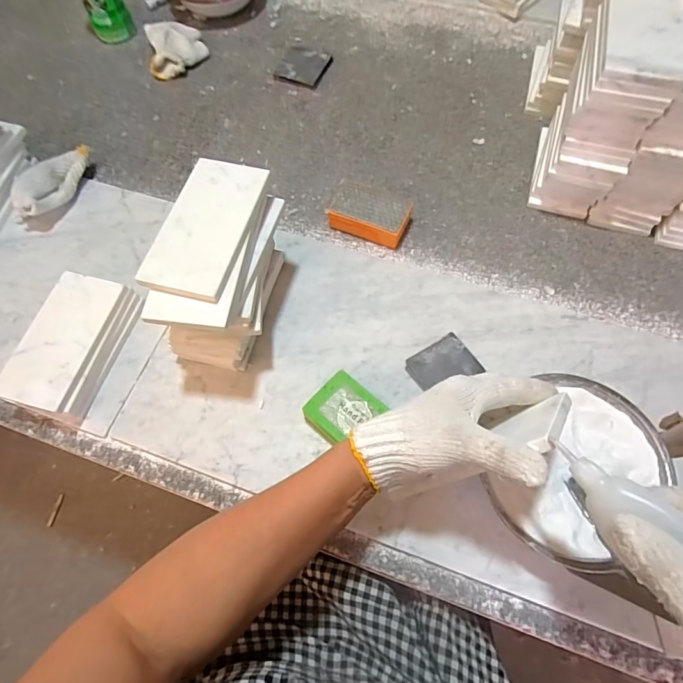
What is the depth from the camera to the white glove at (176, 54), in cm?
72.4
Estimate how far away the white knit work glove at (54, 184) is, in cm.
58.5
